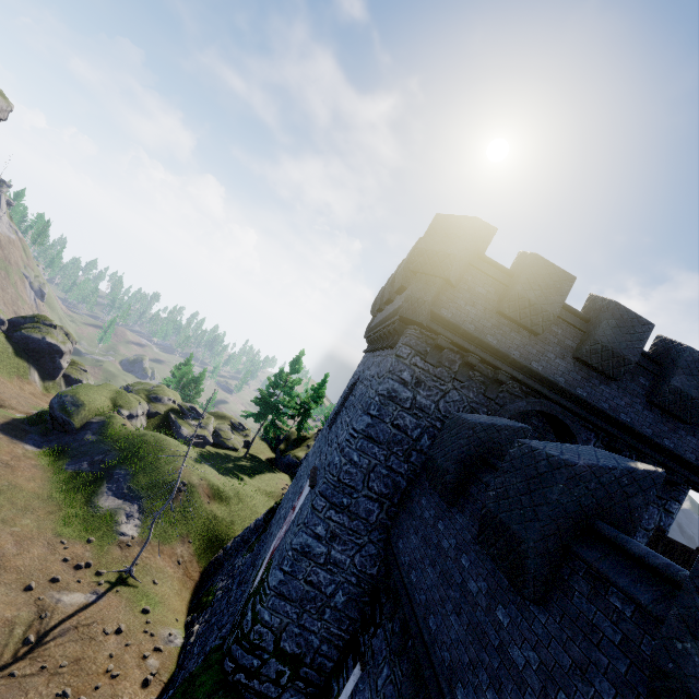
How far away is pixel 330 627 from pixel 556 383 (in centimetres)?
929

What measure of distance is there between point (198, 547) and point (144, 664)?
7.79m

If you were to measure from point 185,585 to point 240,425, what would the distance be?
26.4 meters

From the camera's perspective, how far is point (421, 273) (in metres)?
10.0

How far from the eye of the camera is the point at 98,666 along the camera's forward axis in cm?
1124

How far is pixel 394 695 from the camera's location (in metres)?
6.79

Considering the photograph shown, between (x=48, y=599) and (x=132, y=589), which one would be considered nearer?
(x=48, y=599)

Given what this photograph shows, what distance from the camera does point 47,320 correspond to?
37781 millimetres

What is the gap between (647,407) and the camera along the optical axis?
10016 millimetres

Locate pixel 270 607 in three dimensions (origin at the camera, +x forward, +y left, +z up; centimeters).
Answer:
(965, 219, -713)

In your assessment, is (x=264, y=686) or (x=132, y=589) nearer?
(x=264, y=686)

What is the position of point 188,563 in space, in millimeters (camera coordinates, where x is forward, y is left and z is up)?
(18500, 8527, -11302)

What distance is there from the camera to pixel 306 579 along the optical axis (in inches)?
383

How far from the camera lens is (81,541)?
1600 centimetres

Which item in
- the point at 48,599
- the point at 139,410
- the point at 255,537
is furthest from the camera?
the point at 139,410

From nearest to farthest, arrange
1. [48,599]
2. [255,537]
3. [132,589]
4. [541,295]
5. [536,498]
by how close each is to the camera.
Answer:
[536,498], [541,295], [48,599], [132,589], [255,537]

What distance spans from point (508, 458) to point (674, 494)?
9.00 meters

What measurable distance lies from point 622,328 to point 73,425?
101ft

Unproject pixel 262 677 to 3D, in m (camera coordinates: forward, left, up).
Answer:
(9.58, 2.38, -8.99)

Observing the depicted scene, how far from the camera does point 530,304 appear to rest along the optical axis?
30.8 ft

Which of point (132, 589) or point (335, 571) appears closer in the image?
point (335, 571)

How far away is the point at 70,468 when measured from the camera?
2073 centimetres

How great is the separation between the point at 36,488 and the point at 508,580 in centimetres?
2300
